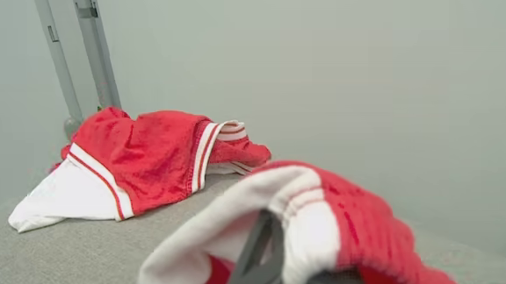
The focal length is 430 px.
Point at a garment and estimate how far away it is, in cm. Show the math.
Position in the image: (137, 163)
Edges: (30, 193), (240, 122)
Apparent span = √((240 − 30)² + (193 − 122)²) = 222 px
True span ≈ 24.9 cm
Distance from the camera = focal length × true span ÷ apparent span = 430 × 24.9 ÷ 222 = 48.2 cm
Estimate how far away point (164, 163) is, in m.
0.451
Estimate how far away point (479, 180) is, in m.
0.618
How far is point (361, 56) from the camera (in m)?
0.654
